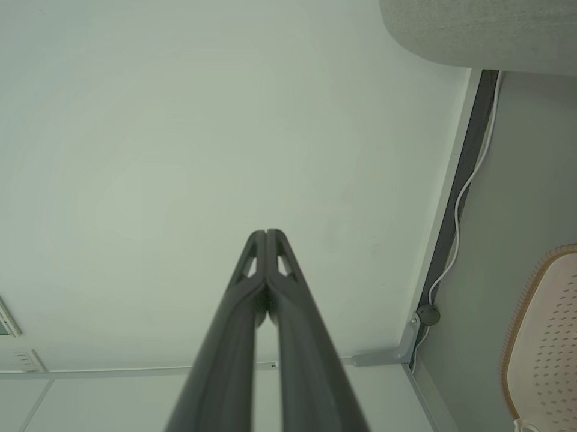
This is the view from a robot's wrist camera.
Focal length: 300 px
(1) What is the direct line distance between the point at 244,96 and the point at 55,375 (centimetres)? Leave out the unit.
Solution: 94.4
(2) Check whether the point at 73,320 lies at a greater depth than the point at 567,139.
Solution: Yes
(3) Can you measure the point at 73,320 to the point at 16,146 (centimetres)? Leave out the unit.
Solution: 46.0
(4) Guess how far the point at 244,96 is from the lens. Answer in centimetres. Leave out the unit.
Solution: 52.9
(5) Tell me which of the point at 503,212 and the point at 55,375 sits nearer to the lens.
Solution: point at 503,212
